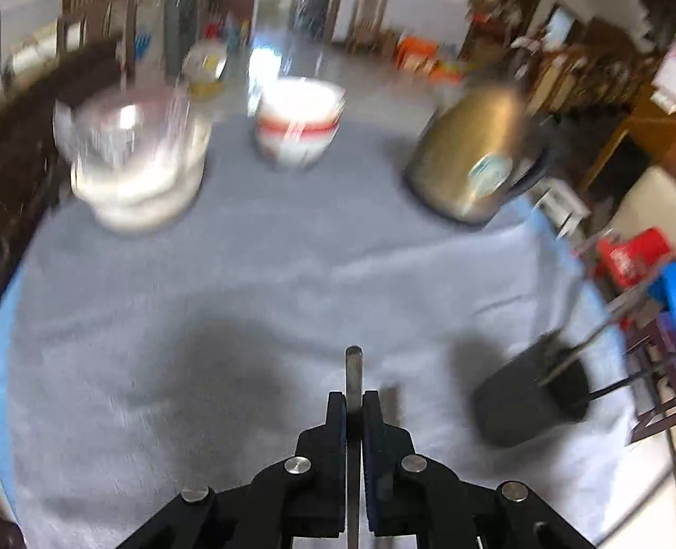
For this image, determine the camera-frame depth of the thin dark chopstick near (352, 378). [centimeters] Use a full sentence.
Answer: The thin dark chopstick near (352, 378) appears at a camera distance of 12.3 centimetres.
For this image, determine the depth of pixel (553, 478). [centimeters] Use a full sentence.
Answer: Pixel (553, 478) appears at a camera distance of 23.4 centimetres.
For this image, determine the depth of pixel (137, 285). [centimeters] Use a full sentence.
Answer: Pixel (137, 285) appears at a camera distance of 30.2 centimetres.
